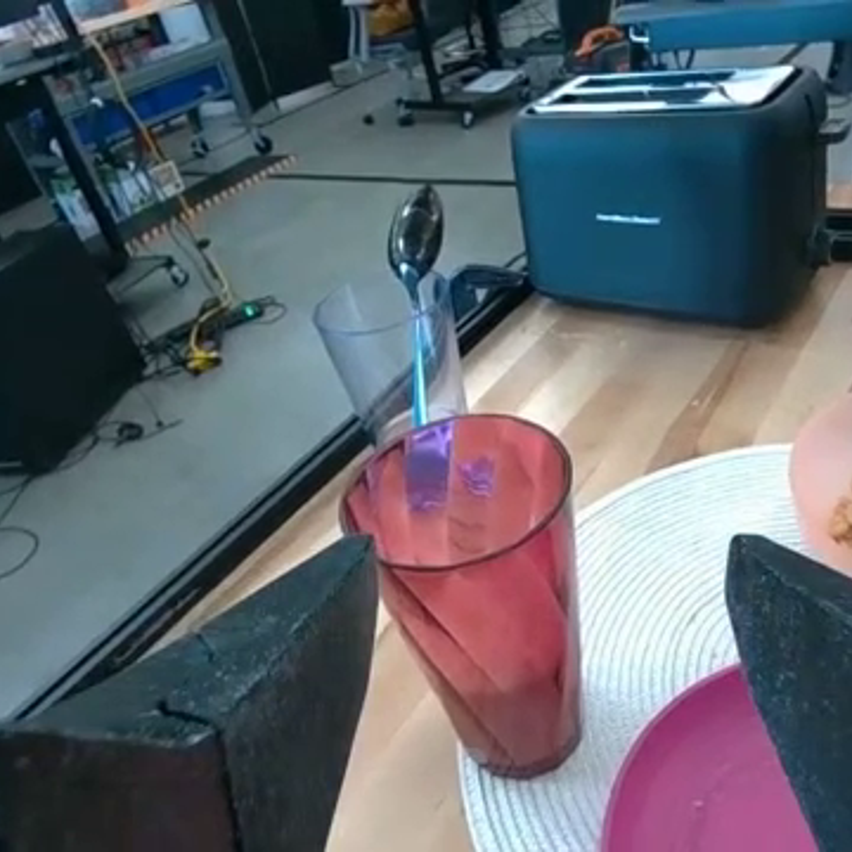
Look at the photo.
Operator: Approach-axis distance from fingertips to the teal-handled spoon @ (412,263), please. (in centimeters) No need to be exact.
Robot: The teal-handled spoon @ (412,263): 40 centimeters.
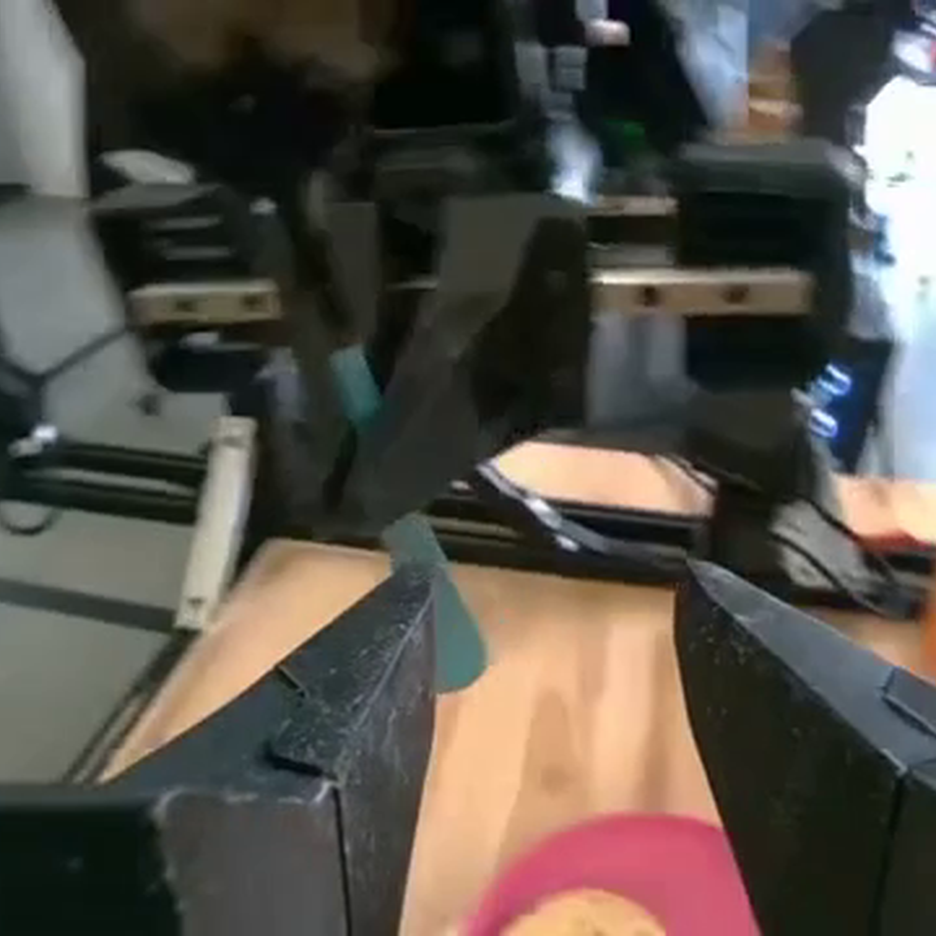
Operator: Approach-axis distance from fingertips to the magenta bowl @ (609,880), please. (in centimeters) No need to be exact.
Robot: The magenta bowl @ (609,880): 22 centimeters.
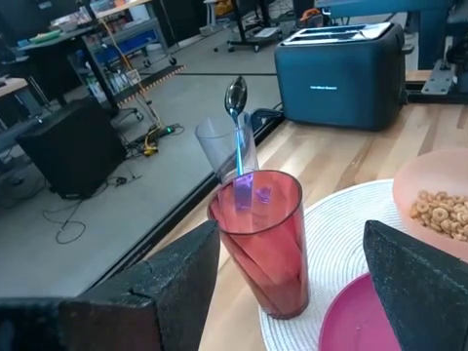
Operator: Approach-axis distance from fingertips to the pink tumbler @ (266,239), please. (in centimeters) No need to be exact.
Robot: The pink tumbler @ (266,239): 14 centimeters.
